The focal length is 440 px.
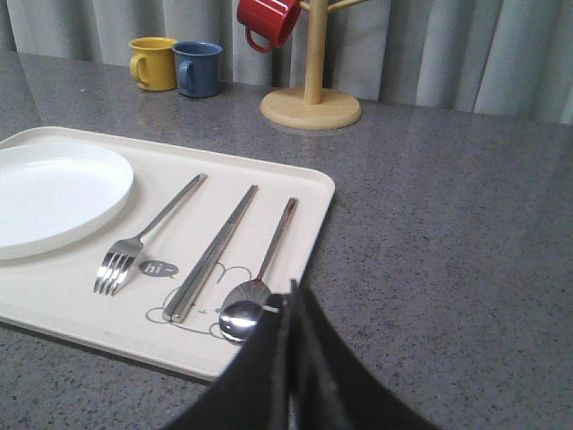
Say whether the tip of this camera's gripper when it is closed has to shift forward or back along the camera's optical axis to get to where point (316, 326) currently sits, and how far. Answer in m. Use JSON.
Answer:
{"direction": "back", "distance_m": 0.024}

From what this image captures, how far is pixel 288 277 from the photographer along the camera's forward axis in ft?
1.129

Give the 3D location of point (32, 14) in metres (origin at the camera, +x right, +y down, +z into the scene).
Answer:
(-0.456, -0.345, 0.807)

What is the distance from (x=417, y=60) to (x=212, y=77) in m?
0.312

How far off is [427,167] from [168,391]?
14.77 inches

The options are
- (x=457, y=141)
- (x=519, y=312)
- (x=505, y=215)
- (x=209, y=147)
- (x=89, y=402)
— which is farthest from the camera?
(x=457, y=141)

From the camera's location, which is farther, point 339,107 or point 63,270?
point 339,107

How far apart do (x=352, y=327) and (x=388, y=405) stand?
9.81 inches

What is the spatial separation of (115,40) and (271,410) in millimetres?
857

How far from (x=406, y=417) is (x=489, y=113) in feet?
2.262

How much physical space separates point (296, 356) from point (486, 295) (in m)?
0.296

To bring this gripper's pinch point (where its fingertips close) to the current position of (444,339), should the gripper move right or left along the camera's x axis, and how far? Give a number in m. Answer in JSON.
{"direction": "right", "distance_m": 0.106}

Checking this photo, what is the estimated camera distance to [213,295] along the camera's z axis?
1.071 ft

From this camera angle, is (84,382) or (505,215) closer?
(84,382)

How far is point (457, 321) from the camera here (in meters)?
0.315

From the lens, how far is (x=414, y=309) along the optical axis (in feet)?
1.062

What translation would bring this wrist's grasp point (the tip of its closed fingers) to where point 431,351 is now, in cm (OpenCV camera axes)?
(9.4, 6.5, 17.6)

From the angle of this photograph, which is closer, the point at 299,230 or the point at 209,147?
the point at 299,230

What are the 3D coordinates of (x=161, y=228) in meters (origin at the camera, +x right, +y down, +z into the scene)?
(-0.108, 0.021, 0.390)

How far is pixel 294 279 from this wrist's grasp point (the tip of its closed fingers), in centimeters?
22.5

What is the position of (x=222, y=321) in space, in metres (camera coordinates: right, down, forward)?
(-0.042, 0.079, 0.302)

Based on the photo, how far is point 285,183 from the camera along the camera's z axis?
18.33 inches

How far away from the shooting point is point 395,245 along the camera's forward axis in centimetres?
38.6

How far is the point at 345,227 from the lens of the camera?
408 mm

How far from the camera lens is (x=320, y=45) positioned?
605mm

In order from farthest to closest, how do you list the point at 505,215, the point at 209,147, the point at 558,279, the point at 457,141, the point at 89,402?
the point at 457,141 → the point at 209,147 → the point at 505,215 → the point at 558,279 → the point at 89,402

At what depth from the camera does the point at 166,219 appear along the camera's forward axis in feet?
1.319
